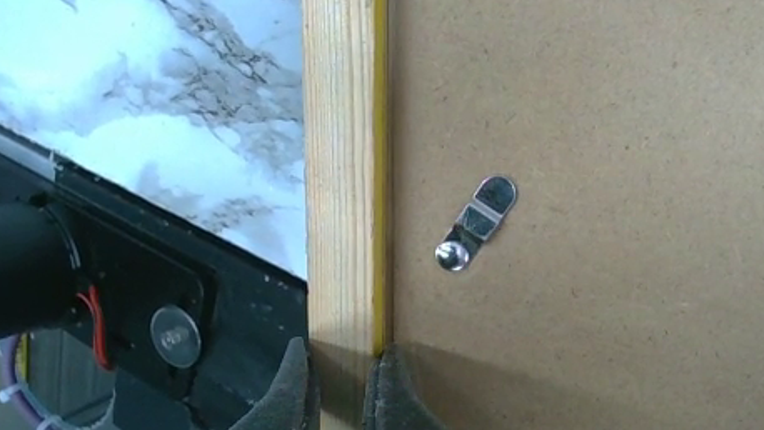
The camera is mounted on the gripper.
How far ahead, along the approach direction, is the small metal clip seen at (491,204) from the gripper fingers in mm? Roughly is fine. Just the number.
Answer:
24
Sideways move to line up with the small metal clip seen at (491,204), please. (Unit: mm) Roughly is fine.
Answer:
right: 29
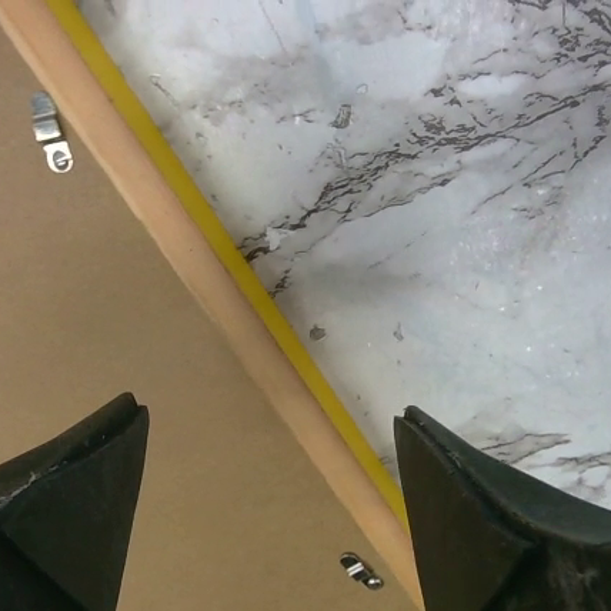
How far ahead, along the approach direction, is the small metal clip seen at (47,129) from the gripper fingers in mm? Roughly is fine. Just the number.
Answer:
85
Sideways move to line up with the small metal clip seen at (47,129), please. (Unit: mm) Roughly is fine.
Answer:
left: 71
